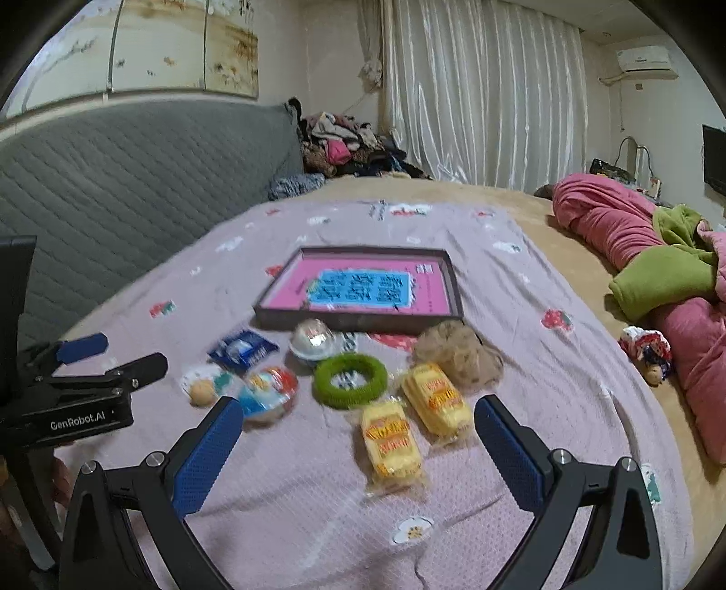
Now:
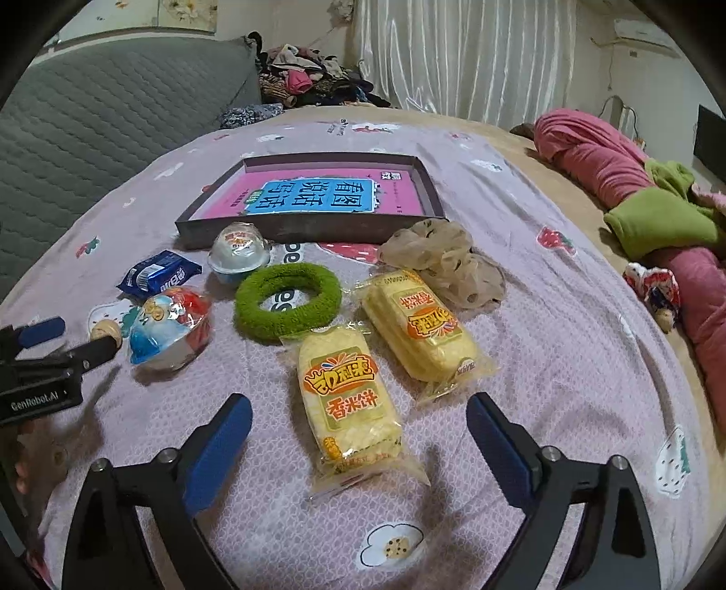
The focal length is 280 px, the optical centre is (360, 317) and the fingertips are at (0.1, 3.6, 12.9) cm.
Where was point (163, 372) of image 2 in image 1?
[262, 423]
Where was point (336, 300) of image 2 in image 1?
[384, 383]
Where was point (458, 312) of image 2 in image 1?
[465, 389]
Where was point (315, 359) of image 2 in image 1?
[372, 420]
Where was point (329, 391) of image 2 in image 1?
[381, 438]
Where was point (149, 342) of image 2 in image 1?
[257, 404]
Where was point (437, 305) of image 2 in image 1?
[448, 387]
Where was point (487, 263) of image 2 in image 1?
[489, 353]
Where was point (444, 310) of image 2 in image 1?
[453, 390]
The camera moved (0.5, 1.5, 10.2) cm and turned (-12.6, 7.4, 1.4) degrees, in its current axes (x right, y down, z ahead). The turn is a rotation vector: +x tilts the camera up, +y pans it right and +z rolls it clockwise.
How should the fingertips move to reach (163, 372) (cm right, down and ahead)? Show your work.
In image 1: (262, 423)
Lens distortion: too large to triangulate
Depth by eye ~ 15.4 cm
Right of the camera ~ -13.5 cm
Down from the camera ~ 3.8 cm
Offset = (right, down, depth) - fingertips = (-13.5, 3.8, 15.4) - (0.1, 3.6, 12.9) = (-13.6, 0.2, 2.5) cm
Would closing now pinch that exact spot? no
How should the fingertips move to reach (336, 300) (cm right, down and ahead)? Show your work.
In image 1: (384, 383)
Lens distortion: too large to triangulate
Depth by eye ~ 18.6 cm
Right of the camera = (x - centre x) * depth / focal length = (336 - 360) * 18.6 / 280 = -1.6 cm
Down from the camera = (y - centre y) * depth / focal length = (300 - 317) * 18.6 / 280 = -1.1 cm
Offset = (right, down, depth) - fingertips = (-1.6, -1.1, 18.6) - (0.1, 3.6, 12.9) = (-1.7, -4.7, 5.7) cm
Would closing now pinch that exact spot? no
